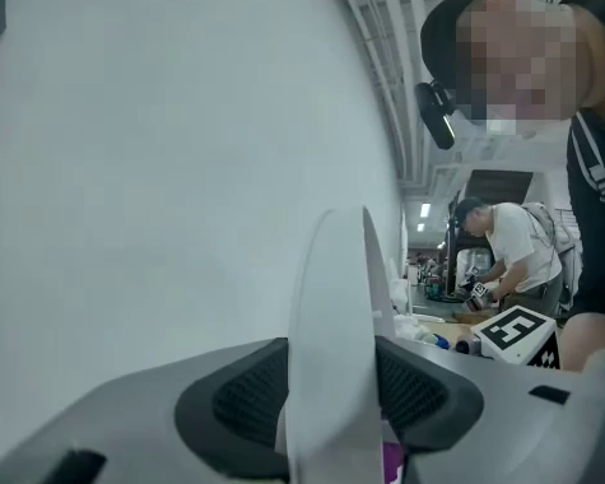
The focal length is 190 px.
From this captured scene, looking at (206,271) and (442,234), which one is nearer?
(206,271)

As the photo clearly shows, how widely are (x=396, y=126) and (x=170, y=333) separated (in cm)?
237.5

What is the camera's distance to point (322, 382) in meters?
0.082

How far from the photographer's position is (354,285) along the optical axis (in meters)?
0.096

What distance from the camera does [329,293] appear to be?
9.8 centimetres

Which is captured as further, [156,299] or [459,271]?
[459,271]

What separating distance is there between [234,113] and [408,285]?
128.7 centimetres

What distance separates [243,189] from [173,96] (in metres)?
0.199

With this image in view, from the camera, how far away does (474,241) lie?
2888mm

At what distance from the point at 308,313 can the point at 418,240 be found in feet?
18.977

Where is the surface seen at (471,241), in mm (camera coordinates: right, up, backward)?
(3322, 37, -2949)

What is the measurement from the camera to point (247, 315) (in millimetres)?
380

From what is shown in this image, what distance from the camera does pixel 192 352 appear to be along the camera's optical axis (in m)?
0.272

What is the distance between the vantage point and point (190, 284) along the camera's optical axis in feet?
0.915

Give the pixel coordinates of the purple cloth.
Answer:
[392, 466]

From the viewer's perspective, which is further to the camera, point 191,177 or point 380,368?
point 191,177

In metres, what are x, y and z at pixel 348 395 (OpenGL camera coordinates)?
(0.020, -0.074, -0.075)

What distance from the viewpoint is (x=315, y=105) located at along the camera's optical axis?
58.2 cm
